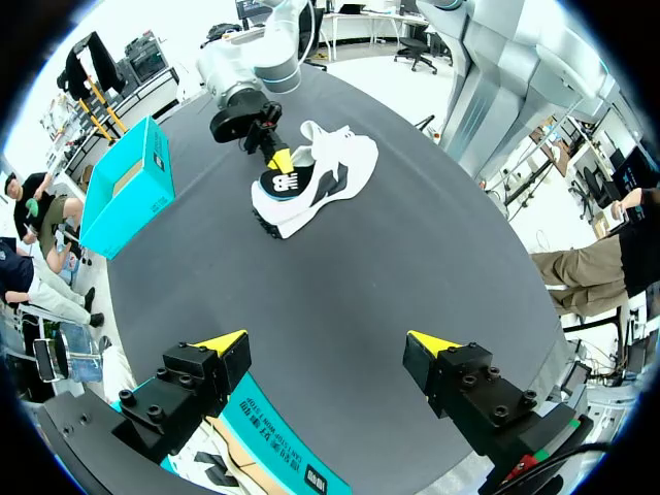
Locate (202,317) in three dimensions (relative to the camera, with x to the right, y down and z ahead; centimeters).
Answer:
(-24.0, 12.3, 35.4)

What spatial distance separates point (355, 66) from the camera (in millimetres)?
2028

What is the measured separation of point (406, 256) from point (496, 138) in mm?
640

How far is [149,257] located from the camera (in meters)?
0.40

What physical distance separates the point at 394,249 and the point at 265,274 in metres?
0.24

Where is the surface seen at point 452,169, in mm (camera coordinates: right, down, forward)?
(310, -208, 455)

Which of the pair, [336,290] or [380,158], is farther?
[380,158]

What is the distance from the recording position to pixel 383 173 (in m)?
0.45

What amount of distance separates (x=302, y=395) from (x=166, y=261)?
0.40m

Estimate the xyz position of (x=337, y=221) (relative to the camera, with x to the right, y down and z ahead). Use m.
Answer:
(0.018, -0.060, 0.412)

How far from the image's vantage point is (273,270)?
383 millimetres

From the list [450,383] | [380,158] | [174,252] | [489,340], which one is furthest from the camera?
[380,158]

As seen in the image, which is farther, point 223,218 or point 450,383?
point 223,218

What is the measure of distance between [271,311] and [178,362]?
309mm

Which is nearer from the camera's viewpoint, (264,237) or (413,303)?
(413,303)

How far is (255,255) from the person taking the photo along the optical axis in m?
0.39

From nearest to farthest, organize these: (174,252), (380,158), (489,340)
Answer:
(489,340) → (174,252) → (380,158)

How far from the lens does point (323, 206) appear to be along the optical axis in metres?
0.42

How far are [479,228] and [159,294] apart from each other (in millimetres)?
725

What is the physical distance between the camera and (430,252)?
0.39m

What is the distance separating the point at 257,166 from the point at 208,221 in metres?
0.17

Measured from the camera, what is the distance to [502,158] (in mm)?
592

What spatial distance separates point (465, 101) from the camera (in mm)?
518
